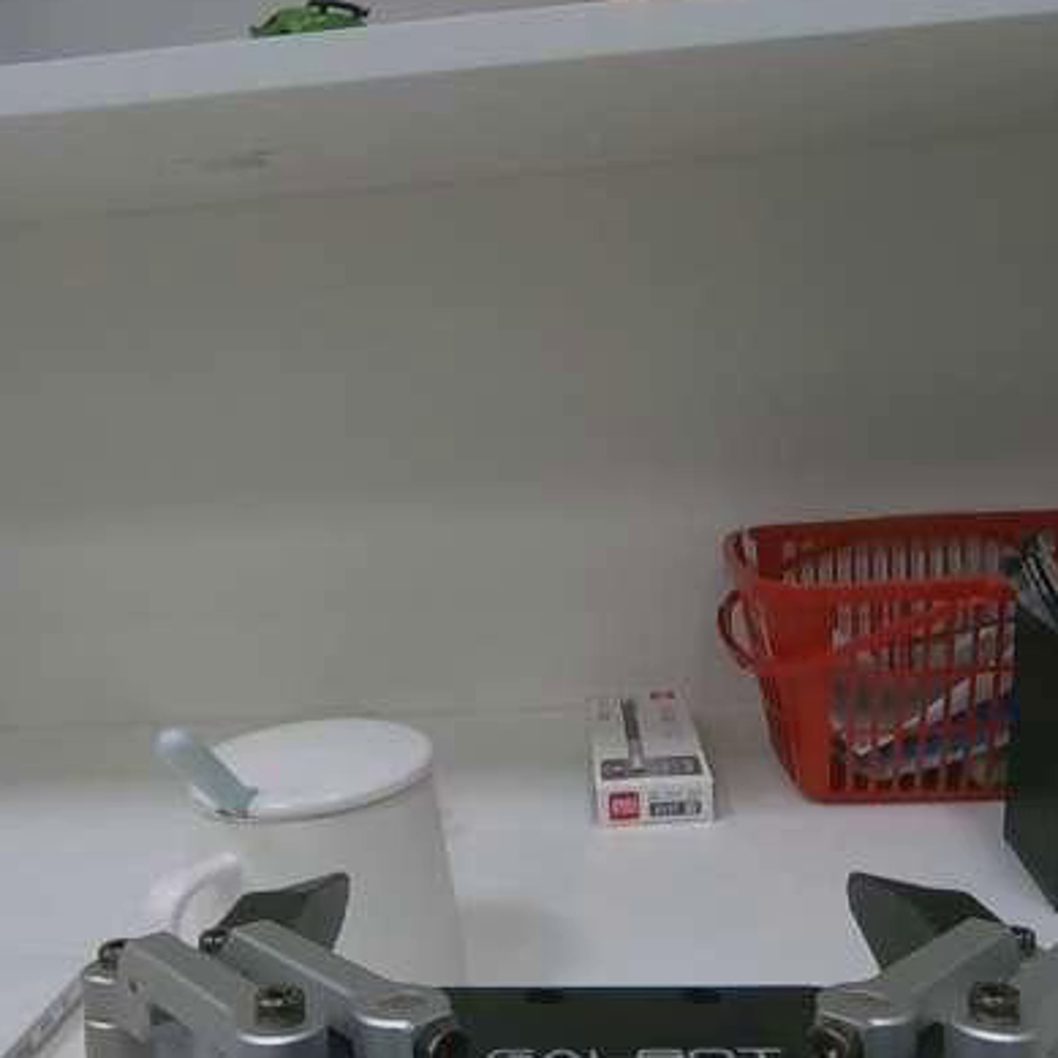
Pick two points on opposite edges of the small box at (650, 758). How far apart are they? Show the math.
True size ~ 5.7 cm
Edges: (592, 763), (703, 754)
Apparent size = sqrt((703 - 592)**2 + (763 - 754)**2) = 111 px
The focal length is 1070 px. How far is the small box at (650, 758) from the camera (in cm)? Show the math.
Depth = focal length * true size / apparent size = 1070 * 5.7 / 111 = 54.9 cm
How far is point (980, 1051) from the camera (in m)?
0.121
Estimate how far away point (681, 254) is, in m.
0.618
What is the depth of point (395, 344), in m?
0.647
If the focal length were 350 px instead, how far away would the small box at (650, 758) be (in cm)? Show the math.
Depth = focal length * true size / apparent size = 350 * 5.7 / 111 = 18.0 cm
